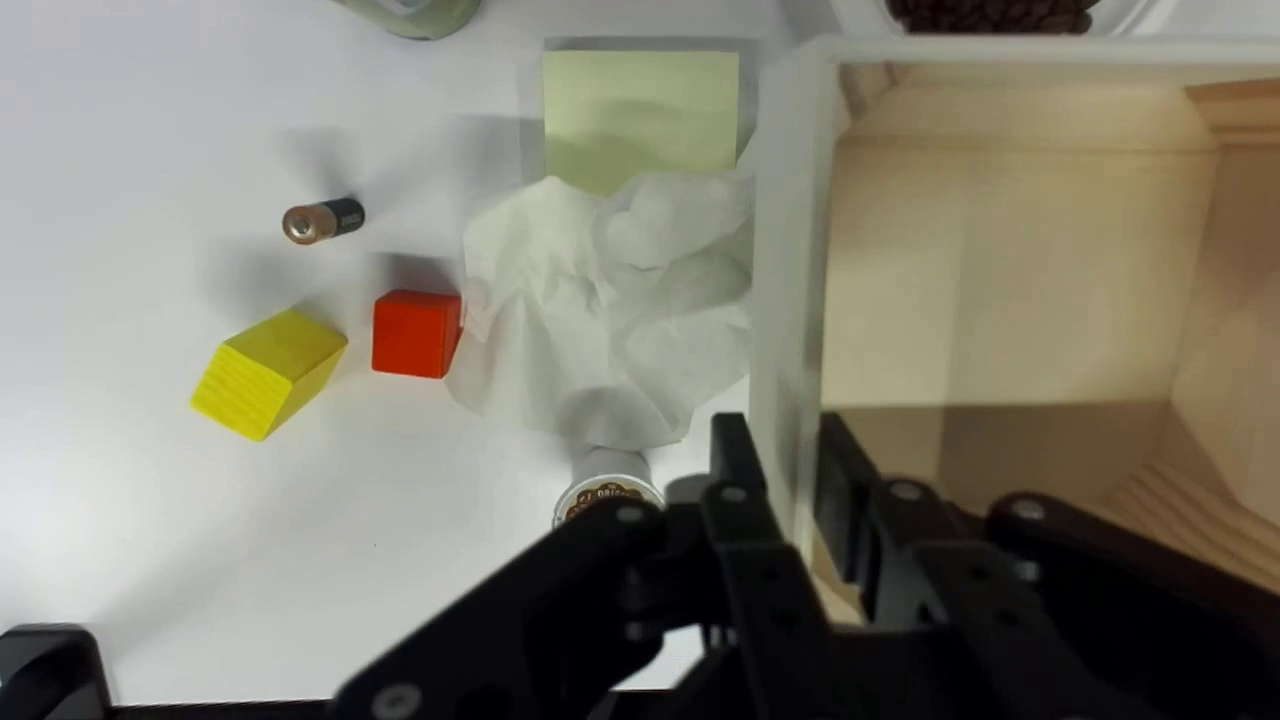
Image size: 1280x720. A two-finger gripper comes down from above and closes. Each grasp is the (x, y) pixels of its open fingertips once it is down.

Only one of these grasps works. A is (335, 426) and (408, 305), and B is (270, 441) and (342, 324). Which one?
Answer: B

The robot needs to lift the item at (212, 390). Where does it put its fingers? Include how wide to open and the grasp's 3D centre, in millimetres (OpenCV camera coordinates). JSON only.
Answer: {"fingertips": [[217, 331], [337, 403]], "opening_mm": 51, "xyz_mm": [-142, 1, 284]}

